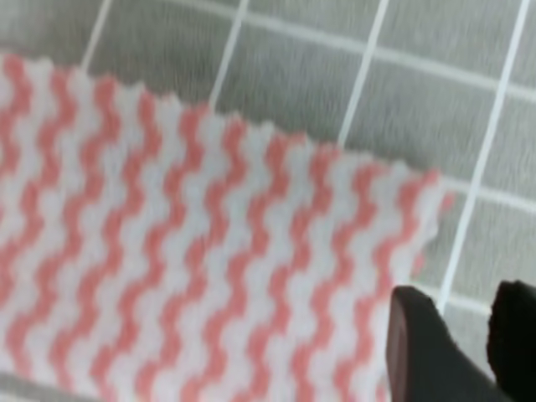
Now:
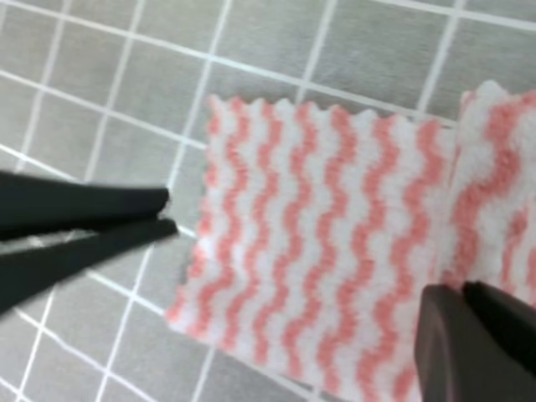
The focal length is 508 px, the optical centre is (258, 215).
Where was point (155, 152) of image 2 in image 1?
out of view
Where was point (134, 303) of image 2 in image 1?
out of view
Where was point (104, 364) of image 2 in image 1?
out of view
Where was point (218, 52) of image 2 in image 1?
out of view
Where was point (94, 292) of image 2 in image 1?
out of view
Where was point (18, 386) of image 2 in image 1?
out of view
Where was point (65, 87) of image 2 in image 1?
out of view
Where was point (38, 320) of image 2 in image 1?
out of view
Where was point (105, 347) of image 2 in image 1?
out of view
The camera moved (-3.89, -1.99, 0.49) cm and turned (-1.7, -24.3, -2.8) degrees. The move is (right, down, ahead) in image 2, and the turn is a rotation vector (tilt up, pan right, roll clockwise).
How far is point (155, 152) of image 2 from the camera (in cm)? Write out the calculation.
Same point in image 1: out of view, so can't triangulate
Depth ~ 23.3 cm
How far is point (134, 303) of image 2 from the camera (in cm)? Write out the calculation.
Same point in image 1: out of view, so can't triangulate
Depth ~ 23.2 cm
